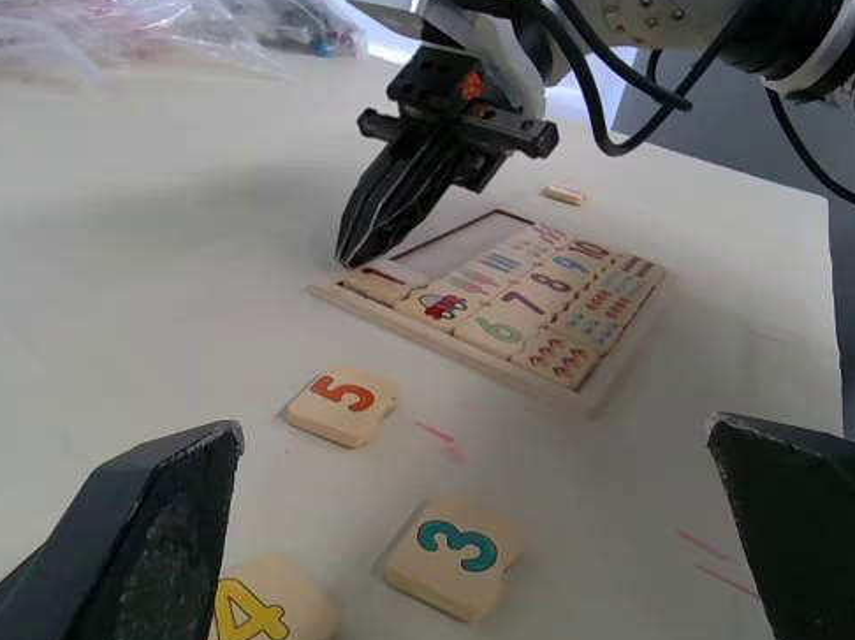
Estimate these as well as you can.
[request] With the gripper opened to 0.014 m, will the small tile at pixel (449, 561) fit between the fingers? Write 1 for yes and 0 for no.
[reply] 0
